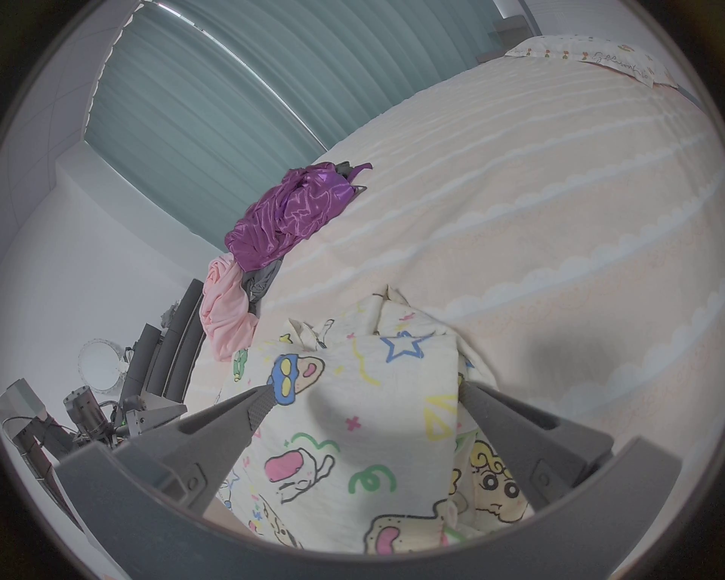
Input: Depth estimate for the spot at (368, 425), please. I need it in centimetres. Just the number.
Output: 8
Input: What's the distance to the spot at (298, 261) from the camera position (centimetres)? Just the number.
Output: 34
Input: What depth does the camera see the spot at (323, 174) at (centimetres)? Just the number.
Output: 37
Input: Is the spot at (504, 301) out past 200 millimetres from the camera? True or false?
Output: False.
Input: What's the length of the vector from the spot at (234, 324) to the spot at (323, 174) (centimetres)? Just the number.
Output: 34
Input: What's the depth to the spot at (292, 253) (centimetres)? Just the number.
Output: 38
